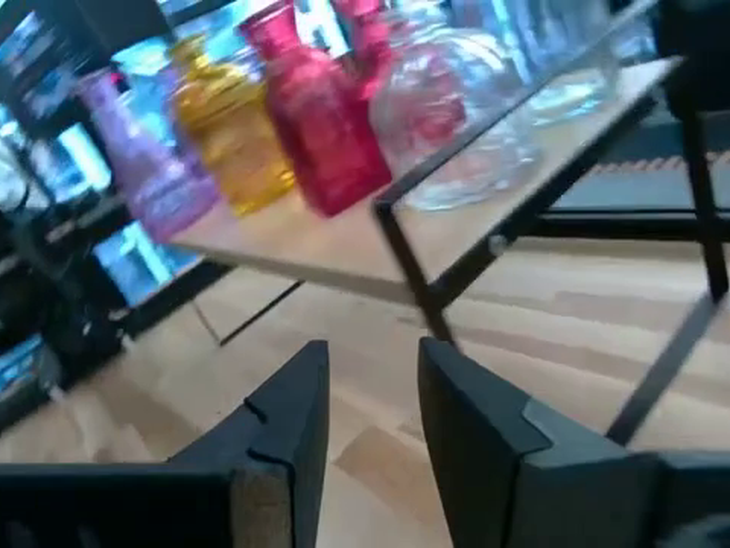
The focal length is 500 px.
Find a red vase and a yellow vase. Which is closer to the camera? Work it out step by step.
Red vase: at (315, 105), depth ~ 26.5 cm
Yellow vase: at (218, 99), depth ~ 35.8 cm
Compare the depths: 26.5 < 35.8
Answer: red vase
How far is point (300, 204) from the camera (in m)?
0.33
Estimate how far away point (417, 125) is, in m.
0.21
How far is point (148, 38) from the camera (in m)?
1.21
